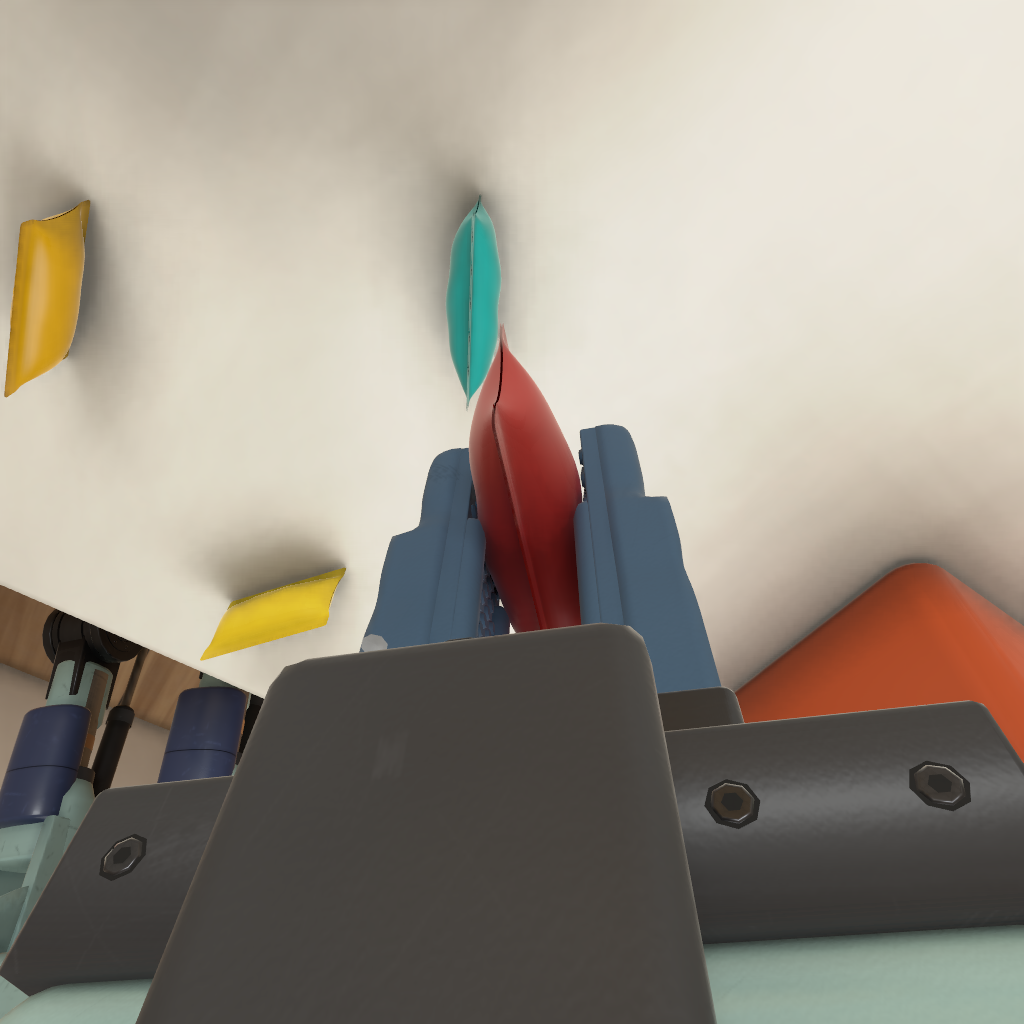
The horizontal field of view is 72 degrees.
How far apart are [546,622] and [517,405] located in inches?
1.60

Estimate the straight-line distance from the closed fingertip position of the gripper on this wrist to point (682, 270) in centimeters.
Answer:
17.1

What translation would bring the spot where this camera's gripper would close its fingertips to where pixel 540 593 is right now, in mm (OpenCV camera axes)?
(-1, 19, -33)

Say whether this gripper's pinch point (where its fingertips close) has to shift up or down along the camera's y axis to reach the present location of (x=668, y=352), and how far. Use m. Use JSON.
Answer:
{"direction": "up", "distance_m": 0.064}

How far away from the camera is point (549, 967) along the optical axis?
36 millimetres

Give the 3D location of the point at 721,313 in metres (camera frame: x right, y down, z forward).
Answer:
(0.088, -0.083, 0.296)

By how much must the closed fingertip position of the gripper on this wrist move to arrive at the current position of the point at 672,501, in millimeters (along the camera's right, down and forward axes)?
(73, 0, 189)

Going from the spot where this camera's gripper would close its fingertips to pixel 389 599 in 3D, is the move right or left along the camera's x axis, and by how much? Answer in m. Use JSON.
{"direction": "left", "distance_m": 0.026}

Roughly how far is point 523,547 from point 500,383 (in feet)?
0.12

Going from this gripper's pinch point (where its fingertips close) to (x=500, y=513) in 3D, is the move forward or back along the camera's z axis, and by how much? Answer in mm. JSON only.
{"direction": "back", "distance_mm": 38}

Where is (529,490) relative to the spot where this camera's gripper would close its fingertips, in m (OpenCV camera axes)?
(-0.003, 0.001, -0.042)

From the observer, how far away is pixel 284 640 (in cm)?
40.6

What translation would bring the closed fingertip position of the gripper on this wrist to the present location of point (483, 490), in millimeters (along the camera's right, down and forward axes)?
(-11, 1, -38)

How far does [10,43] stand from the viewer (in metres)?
0.25

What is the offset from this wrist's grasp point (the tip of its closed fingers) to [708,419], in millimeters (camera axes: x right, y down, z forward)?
(84, -37, 165)

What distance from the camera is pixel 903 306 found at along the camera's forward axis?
11.51 inches

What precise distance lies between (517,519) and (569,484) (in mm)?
18

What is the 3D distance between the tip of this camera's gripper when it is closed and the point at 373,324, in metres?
0.17

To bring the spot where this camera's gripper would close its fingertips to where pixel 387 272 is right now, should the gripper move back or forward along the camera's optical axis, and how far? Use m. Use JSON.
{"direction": "forward", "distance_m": 0.132}

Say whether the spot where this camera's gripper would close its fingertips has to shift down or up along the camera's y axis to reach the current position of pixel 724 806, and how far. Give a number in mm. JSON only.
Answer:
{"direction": "down", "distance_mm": 31}
